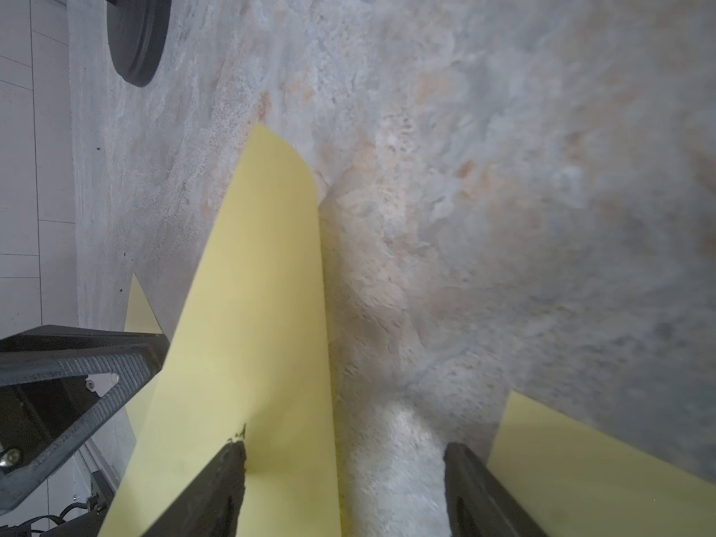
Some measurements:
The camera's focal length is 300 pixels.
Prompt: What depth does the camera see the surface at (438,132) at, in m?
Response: 0.105 m.

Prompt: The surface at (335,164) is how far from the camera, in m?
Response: 0.133 m.

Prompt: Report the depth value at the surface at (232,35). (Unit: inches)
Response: 7.3 in.

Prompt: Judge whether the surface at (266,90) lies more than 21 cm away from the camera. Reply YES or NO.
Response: NO.

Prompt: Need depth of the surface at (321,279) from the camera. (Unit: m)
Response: 0.129 m.

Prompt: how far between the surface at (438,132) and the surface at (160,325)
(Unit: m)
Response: 0.273 m.

